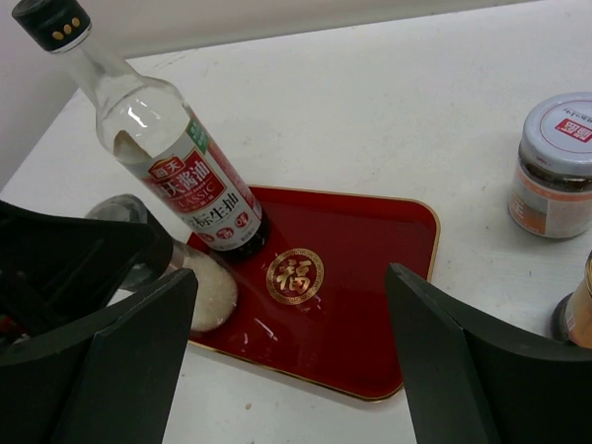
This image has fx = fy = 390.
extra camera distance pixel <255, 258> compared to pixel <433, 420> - 28.1 centimetres
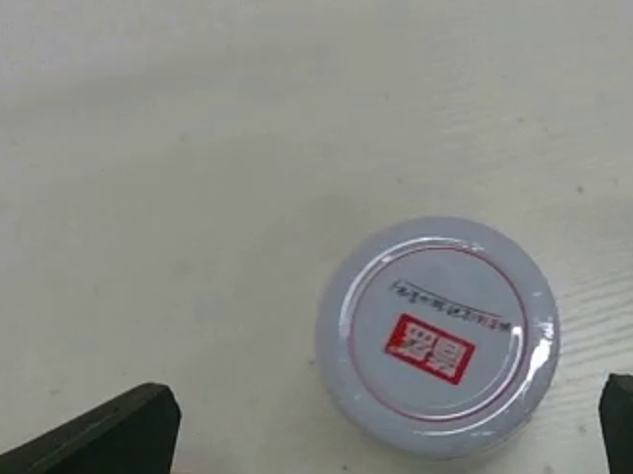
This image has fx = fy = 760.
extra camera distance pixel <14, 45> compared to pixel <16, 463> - 25.9 centimetres
